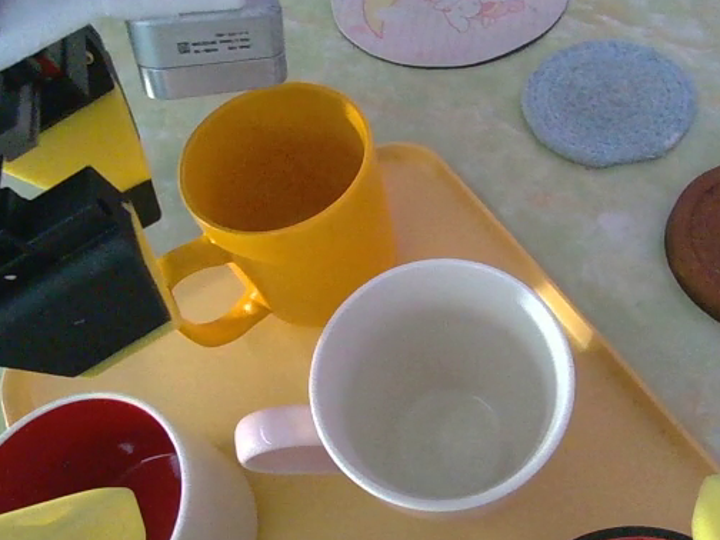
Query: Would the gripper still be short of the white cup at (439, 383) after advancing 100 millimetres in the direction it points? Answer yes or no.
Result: yes
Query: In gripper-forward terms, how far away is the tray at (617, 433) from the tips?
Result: 134 millimetres
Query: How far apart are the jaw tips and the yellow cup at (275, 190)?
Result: 227 millimetres
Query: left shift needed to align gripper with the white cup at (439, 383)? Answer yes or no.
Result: no
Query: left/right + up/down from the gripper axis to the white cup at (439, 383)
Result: right: 13 millimetres / down: 75 millimetres
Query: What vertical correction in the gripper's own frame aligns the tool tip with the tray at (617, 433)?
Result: down: 94 millimetres
